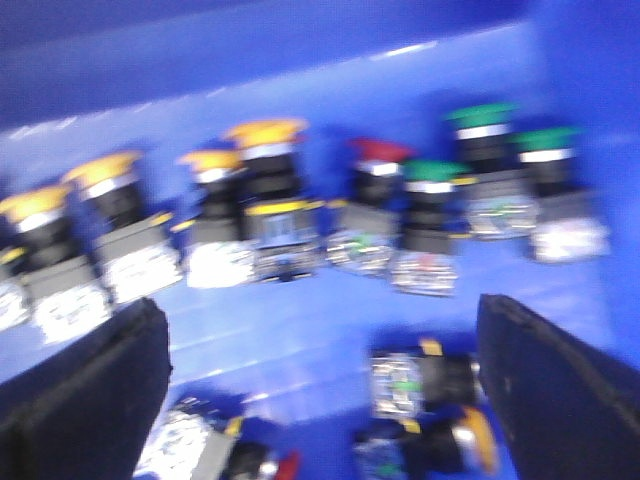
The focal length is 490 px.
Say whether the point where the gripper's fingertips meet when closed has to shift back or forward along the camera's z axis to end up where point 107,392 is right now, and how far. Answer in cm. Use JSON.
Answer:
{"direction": "back", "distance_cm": 2.9}

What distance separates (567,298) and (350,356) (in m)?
0.14

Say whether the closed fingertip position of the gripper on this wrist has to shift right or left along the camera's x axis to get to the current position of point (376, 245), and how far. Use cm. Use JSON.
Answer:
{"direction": "right", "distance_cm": 3.1}

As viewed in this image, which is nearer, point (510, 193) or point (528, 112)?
point (510, 193)

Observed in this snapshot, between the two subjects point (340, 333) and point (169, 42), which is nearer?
point (169, 42)

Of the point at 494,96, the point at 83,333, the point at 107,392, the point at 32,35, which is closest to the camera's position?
the point at 107,392

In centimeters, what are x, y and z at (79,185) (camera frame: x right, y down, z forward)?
(-13.5, -1.9, 27.9)

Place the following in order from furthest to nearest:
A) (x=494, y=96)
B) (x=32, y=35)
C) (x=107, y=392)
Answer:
(x=494, y=96) > (x=32, y=35) > (x=107, y=392)

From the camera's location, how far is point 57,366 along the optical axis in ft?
0.27

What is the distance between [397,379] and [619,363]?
21.0 cm

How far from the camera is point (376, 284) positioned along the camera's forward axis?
0.974 ft

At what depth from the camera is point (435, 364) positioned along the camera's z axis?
281 mm

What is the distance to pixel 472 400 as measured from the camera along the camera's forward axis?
0.28 meters

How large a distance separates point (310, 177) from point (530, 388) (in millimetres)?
216

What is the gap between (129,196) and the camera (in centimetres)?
26.3

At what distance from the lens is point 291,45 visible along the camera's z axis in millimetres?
287

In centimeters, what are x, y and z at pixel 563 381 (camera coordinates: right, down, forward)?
(4.0, 2.7, 8.2)

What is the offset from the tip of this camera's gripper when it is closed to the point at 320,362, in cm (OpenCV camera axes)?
(0.0, 5.3, 18.3)

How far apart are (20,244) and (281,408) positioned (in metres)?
0.17

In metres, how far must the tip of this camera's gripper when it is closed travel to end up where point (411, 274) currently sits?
0.16

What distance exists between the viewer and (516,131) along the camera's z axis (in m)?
0.30

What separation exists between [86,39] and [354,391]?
0.25m

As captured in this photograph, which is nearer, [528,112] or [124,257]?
[124,257]

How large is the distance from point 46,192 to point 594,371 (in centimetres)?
26.2

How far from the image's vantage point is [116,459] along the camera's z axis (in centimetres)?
9.1

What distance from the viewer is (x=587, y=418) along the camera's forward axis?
75 mm

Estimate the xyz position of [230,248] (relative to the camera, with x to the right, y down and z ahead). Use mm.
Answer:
(-49, 16, 269)
